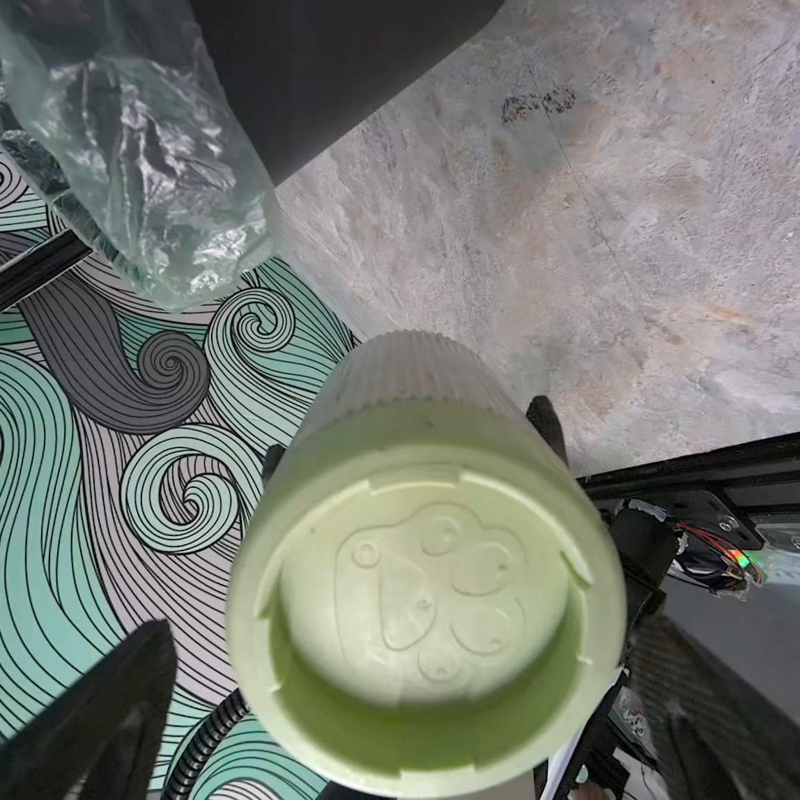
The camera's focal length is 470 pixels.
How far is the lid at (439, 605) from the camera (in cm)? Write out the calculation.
Actual span: about 7.4 cm
Edge pixels: (246, 539), (614, 666)
Span in pixels = sqrt((614 - 246)^2 + (666 - 539)^2) = 389 px
Depth = focal length * actual span / span in pixels = 470 * 7.4 / 389 = 8.9 cm
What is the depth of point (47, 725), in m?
0.07
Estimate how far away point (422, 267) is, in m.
0.50
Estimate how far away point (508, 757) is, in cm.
9.3
